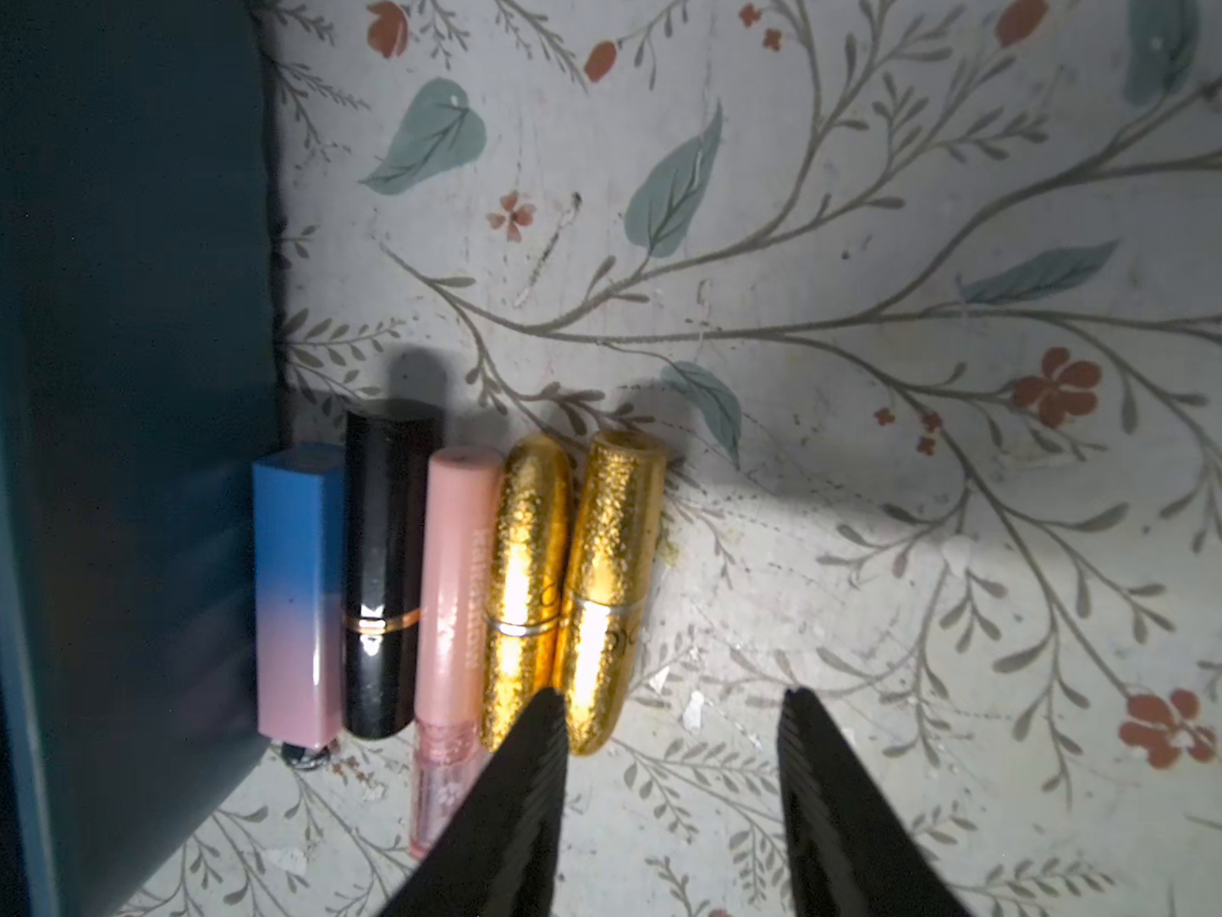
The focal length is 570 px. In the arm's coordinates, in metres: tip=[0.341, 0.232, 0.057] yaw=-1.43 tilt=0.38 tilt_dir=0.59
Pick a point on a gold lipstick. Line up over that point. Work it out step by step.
Gold lipstick: at (617, 523)
Spot straight below the gripper: (715, 595)
Offset right in the picture ≈ -0.020 m
Offset up in the picture ≈ 0.021 m
Picture right, in the arm's axes = (cos(yaw), sin(yaw)) = (cos(-1.43), sin(-1.43)) = (0.140, -0.990)
Picture up, in the arm's axes = (-sin(yaw), cos(yaw)) = (0.990, 0.140)
Move = offset right · picture right + offset up · picture up = -0.020 · (0.140, -0.990) + 0.021 · (0.990, 0.140) = (0.018, 0.023) m
New position = tip + move = (0.341, 0.232) + (0.018, 0.023) = (0.359, 0.255) m
Distance to move = √(0.018² + 0.023²) = 0.029 m
Lined up before moving (within 0.02 m)? 0.029 ≥ 0.02, so no
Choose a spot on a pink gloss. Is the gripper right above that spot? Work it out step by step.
Pink gloss: at (465, 470)
Spot straight below the gripper: (715, 595)
Offset right in the picture ≈ -0.057 m
Offset up in the picture ≈ 0.029 m
Picture right, in the arm's axes = (cos(yaw), sin(yaw)) = (cos(-1.43), sin(-1.43)) = (0.140, -0.990)
Picture up, in the arm's axes = (-sin(yaw), cos(yaw)) = (0.990, 0.140)
Move = offset right · picture right + offset up · picture up = -0.057 · (0.140, -0.990) + 0.029 · (0.990, 0.140) = (0.021, 0.060) m
New position = tip + move = (0.341, 0.232) + (0.021, 0.060) = (0.362, 0.292) m
Distance to move = √(0.021² + 0.060²) = 0.064 m
Lined up (within 0.02 m)? 0.064 ≥ 0.02, so no
